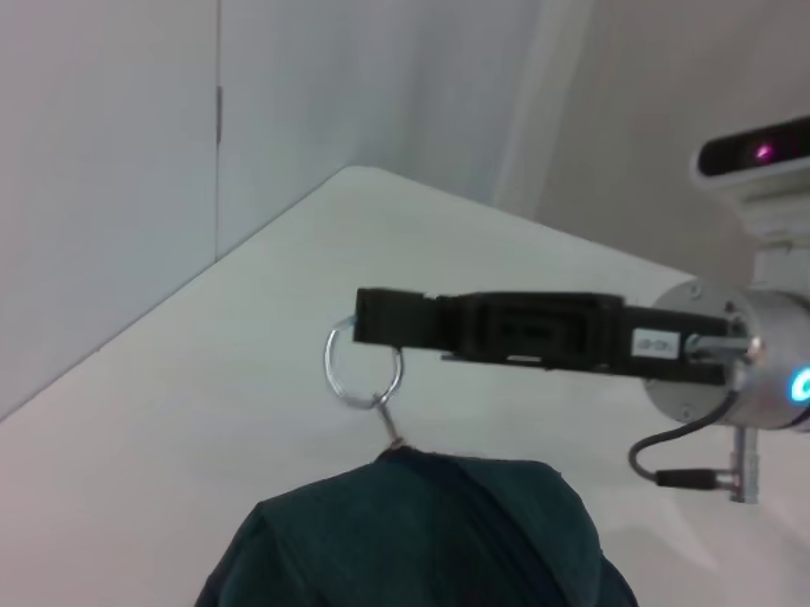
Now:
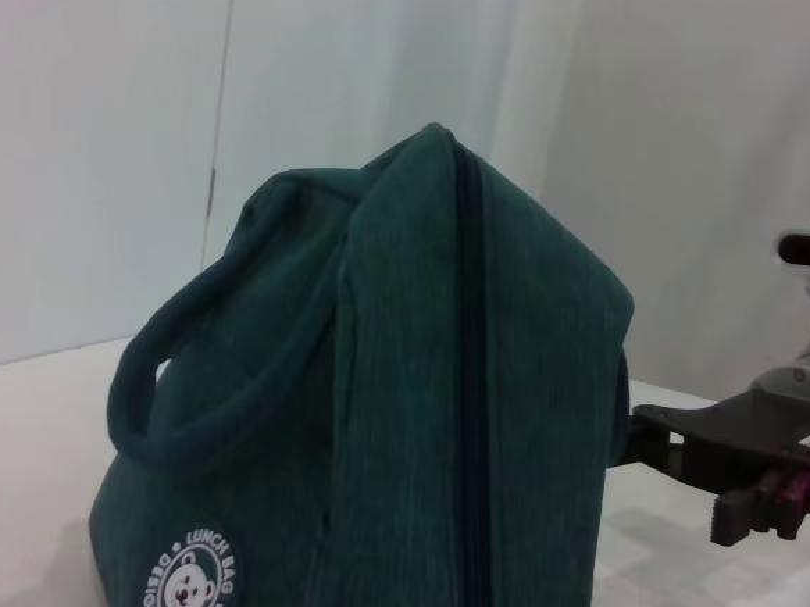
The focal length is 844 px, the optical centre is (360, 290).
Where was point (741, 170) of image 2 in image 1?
out of view
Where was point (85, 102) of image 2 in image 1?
[1, 119]
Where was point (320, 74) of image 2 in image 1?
out of view
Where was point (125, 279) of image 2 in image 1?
[103, 282]
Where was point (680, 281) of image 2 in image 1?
[768, 40]
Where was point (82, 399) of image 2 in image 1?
[71, 501]
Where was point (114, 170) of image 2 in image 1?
[62, 177]
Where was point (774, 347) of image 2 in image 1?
out of view
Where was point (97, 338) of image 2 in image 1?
[81, 354]
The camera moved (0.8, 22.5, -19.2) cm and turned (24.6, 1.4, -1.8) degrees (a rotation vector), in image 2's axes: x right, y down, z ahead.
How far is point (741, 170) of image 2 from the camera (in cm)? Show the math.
Same point in image 1: out of view, so can't triangulate
Depth ≈ 143.8 cm
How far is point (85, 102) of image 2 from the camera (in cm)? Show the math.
Same point in image 1: (1, 119)
Lens distortion: small
Corrected for the turn = (1, 119) rotated by (-24.6, -1.4, 1.8) degrees = (-25, 475)
Disparity in y = 475 - 102 = 373 px
Pixels from centre = 475 - 290 = 185 px
Depth = (focal length * move down - pixels from centre * move ahead) / disparity = (844 * 22.5 - 185 * (-19.2)) / 373 = (18990 - (-3552)) / 373 = 22542 / 373 = 60.4 cm
